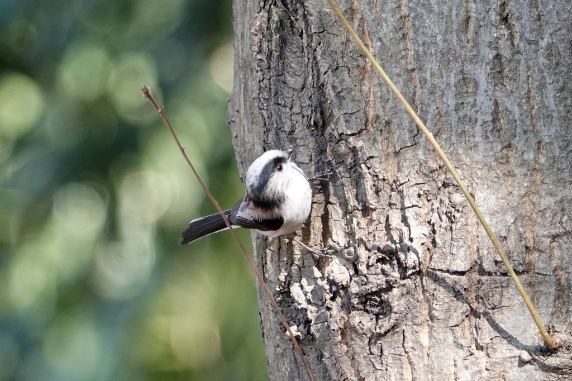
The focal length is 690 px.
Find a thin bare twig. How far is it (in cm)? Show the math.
Location: (228, 224)
Opposite edges: (143, 85), (313, 380)
Size in pixels = sqrt((313 - 143)^2 + (380 - 85)^2) = 340 px
Real size: about 21.0 cm
Depth = focal length * real size / size in pixels = 690 * 21.0 / 340 = 42.6 cm
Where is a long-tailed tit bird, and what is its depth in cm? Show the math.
Location: (264, 200)
Opposite edges: (182, 244), (318, 177)
Size in pixels = sqrt((318 - 182)^2 + (244 - 177)^2) = 152 px
Real size: about 12.0 cm
Depth = focal length * real size / size in pixels = 690 * 12.0 / 152 = 54.5 cm
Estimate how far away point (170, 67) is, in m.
0.695
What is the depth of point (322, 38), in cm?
44.1
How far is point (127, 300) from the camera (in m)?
0.677
